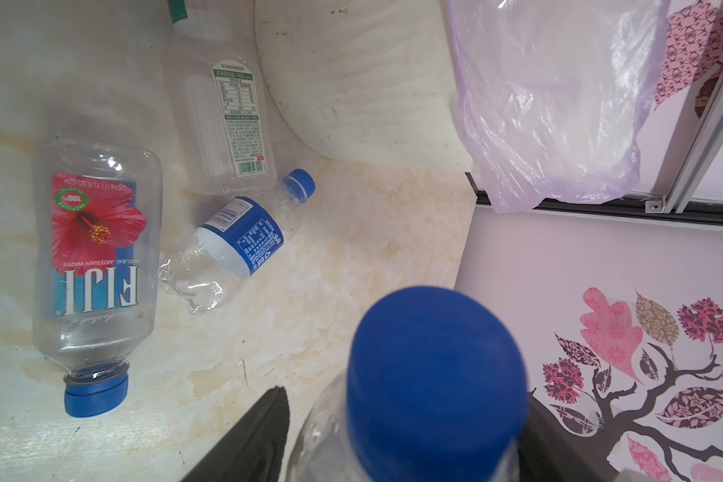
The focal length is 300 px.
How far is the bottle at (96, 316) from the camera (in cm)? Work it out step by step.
Actual size: about 16.1 cm
Edges: (96, 414), (98, 143)
Apparent size = sqrt((98 - 96)^2 + (414 - 143)^2) = 271 px
Depth = focal length * actual size / apparent size = 300 * 16.1 / 271 = 17.8 cm
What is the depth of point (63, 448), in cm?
21.1
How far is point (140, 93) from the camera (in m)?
0.220
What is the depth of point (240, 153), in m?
0.227
